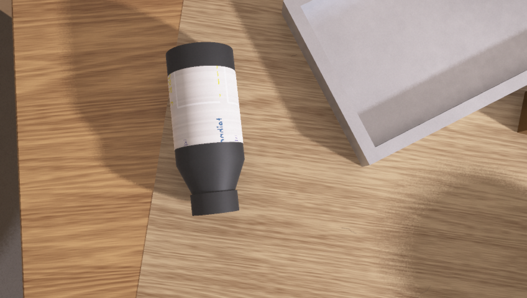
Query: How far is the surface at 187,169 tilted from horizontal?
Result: 44 degrees
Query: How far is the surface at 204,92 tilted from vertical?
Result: 82 degrees
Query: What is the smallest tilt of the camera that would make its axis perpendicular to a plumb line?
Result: 85 degrees
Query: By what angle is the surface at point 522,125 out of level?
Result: 90 degrees
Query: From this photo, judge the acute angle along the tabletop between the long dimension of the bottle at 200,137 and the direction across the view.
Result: 84 degrees
